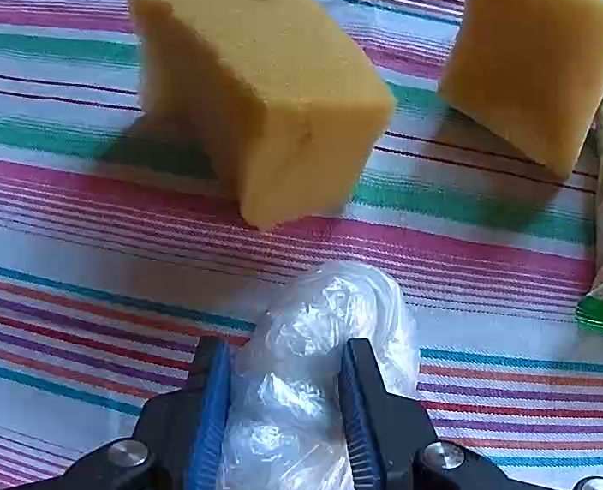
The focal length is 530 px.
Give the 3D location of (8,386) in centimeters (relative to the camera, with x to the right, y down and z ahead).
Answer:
(-8.3, 4.2, 13.0)

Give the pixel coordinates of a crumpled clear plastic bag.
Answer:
[319,355]

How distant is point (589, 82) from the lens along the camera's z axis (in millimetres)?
148

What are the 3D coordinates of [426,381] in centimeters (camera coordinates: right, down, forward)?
(3.6, 3.9, 14.4)

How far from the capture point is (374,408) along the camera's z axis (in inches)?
3.63

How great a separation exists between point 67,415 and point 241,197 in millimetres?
78

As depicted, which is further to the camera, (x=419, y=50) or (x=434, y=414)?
(x=419, y=50)

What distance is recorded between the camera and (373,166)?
0.176 metres

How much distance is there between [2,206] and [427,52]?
17.3 cm

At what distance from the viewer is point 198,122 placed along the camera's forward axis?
0.490 feet

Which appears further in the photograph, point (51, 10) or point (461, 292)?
point (51, 10)

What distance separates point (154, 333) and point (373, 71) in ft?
0.308

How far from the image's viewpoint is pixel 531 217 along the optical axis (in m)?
0.174

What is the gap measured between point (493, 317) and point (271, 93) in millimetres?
95

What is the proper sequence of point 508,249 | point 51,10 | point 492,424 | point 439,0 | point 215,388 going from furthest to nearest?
point 439,0 → point 51,10 → point 508,249 → point 492,424 → point 215,388

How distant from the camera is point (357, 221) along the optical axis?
166 mm

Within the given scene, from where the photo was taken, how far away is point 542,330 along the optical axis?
0.154m

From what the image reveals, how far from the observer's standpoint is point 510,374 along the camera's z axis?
147mm
